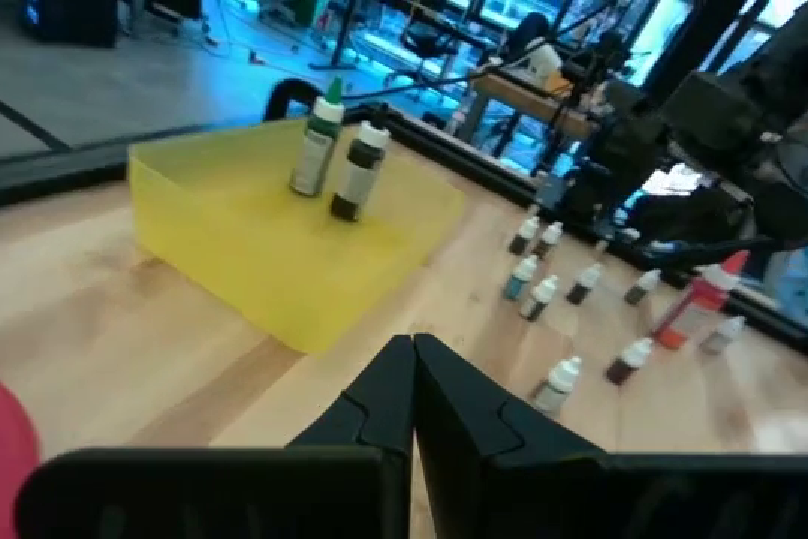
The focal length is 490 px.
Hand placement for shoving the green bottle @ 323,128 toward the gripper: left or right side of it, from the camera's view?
Left
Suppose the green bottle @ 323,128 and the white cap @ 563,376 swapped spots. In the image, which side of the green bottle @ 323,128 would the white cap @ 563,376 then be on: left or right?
Left
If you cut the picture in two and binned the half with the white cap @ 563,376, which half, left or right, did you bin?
Right
